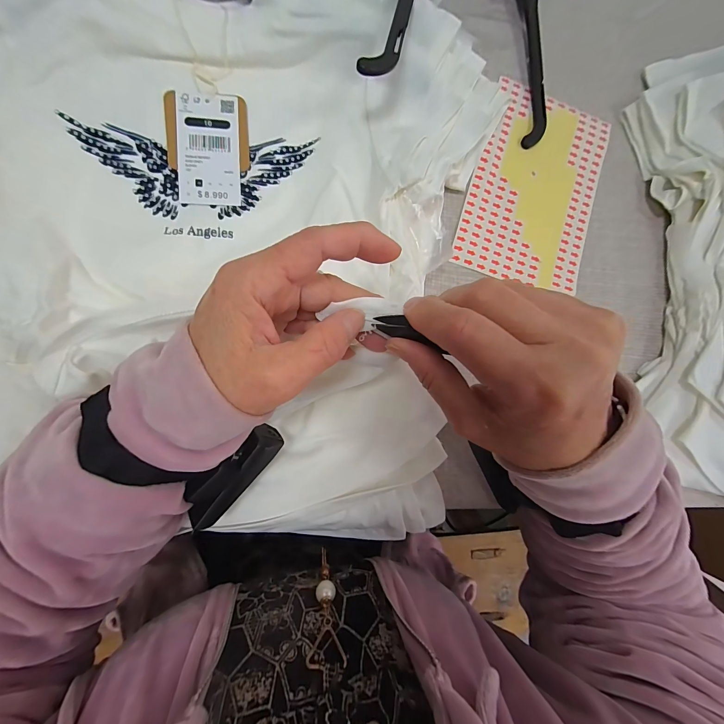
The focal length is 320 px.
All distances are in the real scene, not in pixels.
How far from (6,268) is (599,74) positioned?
54.3 centimetres

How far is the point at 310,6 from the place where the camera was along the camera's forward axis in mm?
243

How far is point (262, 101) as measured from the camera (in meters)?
0.253

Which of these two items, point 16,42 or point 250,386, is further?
point 16,42

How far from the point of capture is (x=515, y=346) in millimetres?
126

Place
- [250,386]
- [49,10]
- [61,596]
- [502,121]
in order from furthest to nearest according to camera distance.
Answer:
[502,121] → [49,10] → [61,596] → [250,386]

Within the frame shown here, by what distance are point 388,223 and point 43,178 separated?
0.242 m

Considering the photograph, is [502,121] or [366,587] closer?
[366,587]

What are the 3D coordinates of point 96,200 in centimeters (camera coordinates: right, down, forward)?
(-19.2, -11.7, 23.1)

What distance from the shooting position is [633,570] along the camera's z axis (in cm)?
20.0

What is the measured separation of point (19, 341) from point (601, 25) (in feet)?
1.931

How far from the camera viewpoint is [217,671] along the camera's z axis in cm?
17.3

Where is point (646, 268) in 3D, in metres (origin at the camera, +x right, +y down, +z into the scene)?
(0.285, -0.094, 0.320)

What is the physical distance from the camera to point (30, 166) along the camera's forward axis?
21.7 cm

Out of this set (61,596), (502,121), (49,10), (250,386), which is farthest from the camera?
(502,121)

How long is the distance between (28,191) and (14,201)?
0.010 metres

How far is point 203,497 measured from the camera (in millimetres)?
187

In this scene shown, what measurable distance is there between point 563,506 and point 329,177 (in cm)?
27.6

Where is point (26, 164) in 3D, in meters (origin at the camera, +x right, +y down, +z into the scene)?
(-0.228, -0.134, 0.216)

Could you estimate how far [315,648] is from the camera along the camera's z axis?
0.190 meters

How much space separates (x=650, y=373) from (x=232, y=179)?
1.322 feet

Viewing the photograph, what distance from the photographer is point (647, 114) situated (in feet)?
1.049

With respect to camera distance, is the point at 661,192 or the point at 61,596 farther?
the point at 661,192
